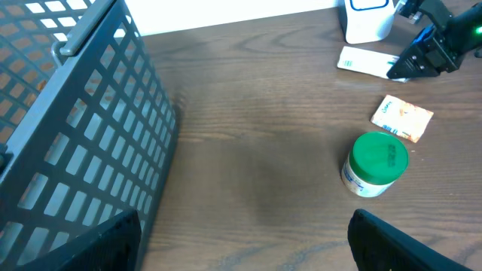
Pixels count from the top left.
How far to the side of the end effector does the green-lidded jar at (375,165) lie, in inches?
From here, 6.4 in right.
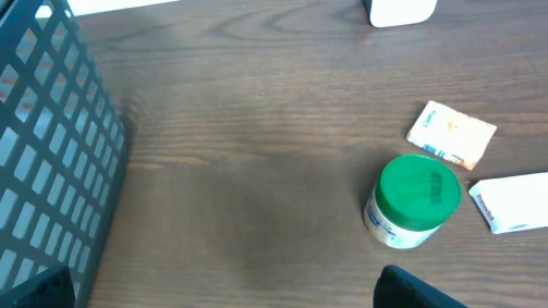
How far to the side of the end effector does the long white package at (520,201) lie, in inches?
From here, 11.6 in right.
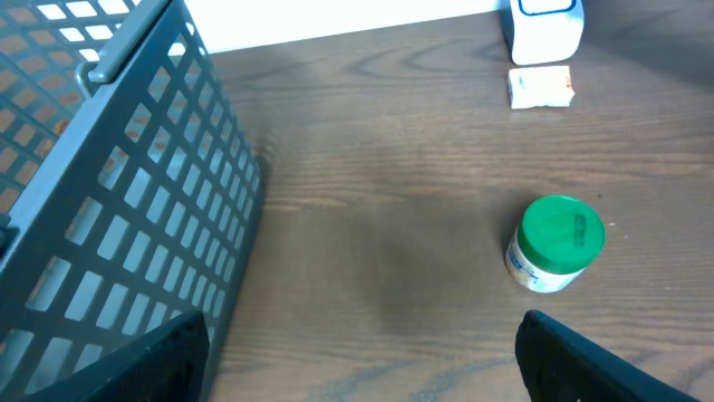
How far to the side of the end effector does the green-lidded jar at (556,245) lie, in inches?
From here, 6.4 in right.
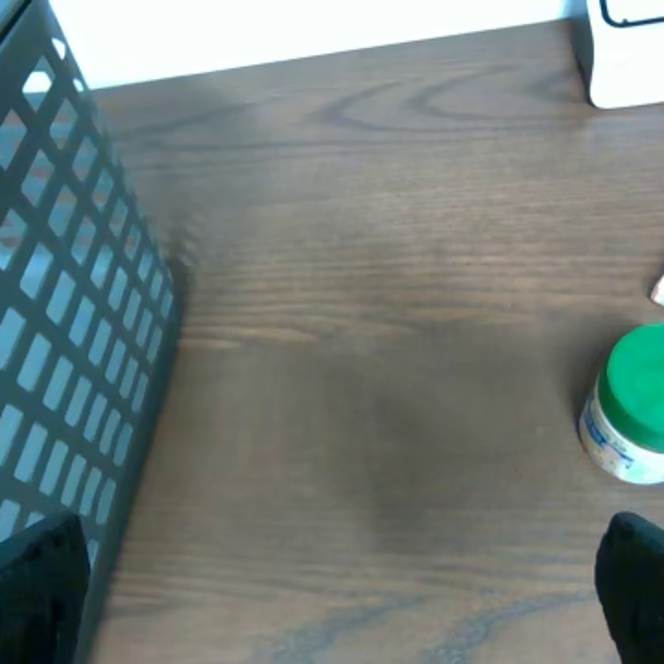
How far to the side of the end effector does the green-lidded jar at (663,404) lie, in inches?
From here, 6.5 in right.
